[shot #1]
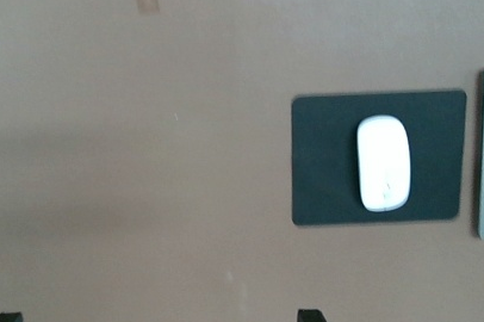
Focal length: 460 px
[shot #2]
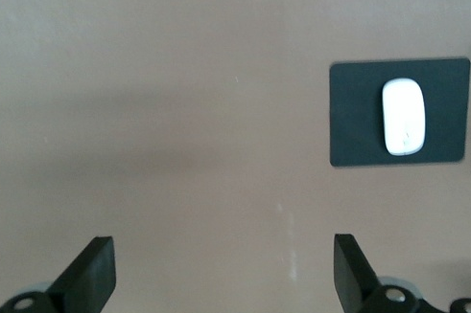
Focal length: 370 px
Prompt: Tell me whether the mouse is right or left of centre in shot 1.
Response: Right.

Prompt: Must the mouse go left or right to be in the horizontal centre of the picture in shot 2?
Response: Left.

